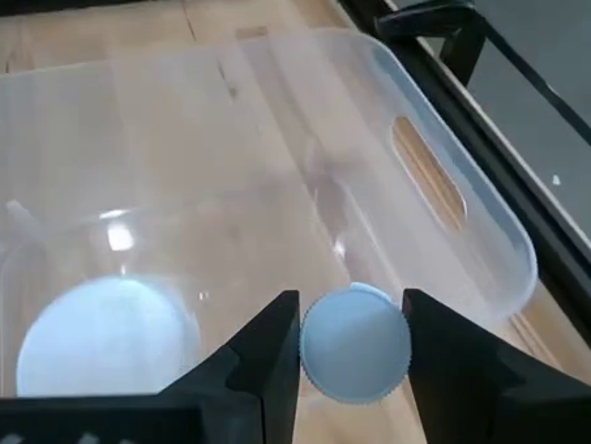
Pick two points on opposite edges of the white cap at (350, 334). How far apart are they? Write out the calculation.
Physical span ≈ 2.5 cm
Edges: (335, 291), (375, 400)
Apparent span = sqrt((375 - 335)^2 + (400 - 291)^2) = 116 px
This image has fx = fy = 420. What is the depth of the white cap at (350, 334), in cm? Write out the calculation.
Distance from the camera = focal length * physical span / apparent span = 420 * 2.5 / 116 = 9.1 cm
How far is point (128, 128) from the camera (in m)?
0.237
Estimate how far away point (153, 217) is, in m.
0.207
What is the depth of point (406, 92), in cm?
26.8
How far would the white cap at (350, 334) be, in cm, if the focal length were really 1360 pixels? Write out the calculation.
Distance from the camera = focal length * physical span / apparent span = 1360 * 2.5 / 116 = 29.3 cm
